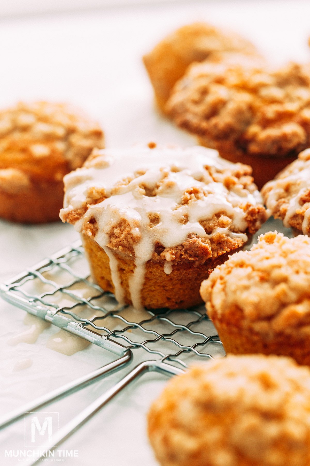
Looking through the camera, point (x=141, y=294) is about 0.285 m away.
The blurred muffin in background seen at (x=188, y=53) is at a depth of 0.432 m.
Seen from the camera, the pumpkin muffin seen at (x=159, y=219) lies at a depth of 0.272 m.
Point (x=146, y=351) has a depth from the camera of 0.268 m.
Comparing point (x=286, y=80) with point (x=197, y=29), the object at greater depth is point (x=197, y=29).
